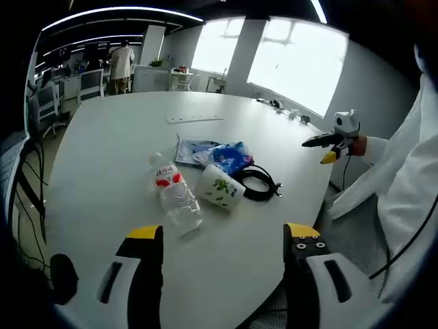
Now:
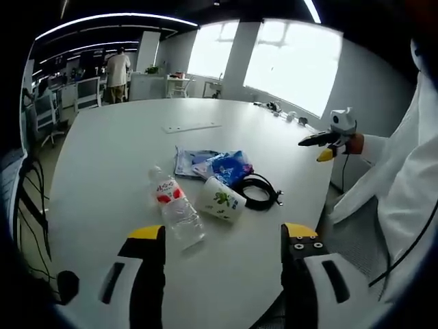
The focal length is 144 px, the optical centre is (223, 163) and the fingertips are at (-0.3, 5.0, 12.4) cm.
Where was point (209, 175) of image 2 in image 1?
[209, 163]
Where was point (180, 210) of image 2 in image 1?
[179, 194]
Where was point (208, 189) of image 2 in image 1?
[207, 176]
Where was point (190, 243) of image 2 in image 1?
[188, 229]
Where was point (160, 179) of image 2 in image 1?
[161, 164]
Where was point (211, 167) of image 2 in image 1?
[212, 156]
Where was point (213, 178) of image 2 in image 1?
[213, 166]
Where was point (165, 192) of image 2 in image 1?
[165, 177]
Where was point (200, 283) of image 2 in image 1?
[197, 270]
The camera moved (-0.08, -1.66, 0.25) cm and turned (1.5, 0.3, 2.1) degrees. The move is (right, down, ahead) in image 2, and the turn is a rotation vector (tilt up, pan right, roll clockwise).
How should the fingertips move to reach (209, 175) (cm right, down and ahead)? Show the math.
Match in image 1: (209, 163)
Lens distortion: small
With the camera's turn undone = (209, 163) rotated by (-1.5, -0.3, -2.1) degrees = (208, 167)
Shift in y = 167 - 175 = -8 px, too small to triangulate
Depth: about 33.1 cm
Right of the camera = (x - centre x) * depth / focal length = (209 - 223) * 33.1 / 144 = -3.2 cm
Down from the camera = (y - centre y) * depth / focal length = (175 - 163) * 33.1 / 144 = 2.8 cm
Offset = (right, down, depth) - fingertips = (-3.2, 2.8, 33.1) - (-0.3, 5.0, 12.4) = (-2.9, -2.2, 20.7) cm
Between the fingers? no
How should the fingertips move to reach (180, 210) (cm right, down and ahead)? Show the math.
Match in image 1: (179, 194)
Lens distortion: too large to triangulate
Depth: about 21.4 cm
Right of the camera: about -6.8 cm
Down from the camera: about 7.4 cm
Offset = (right, down, depth) - fingertips = (-6.8, 7.4, 21.4) - (-0.3, 5.0, 12.4) = (-6.5, 2.4, 9.0) cm
Between the fingers? no
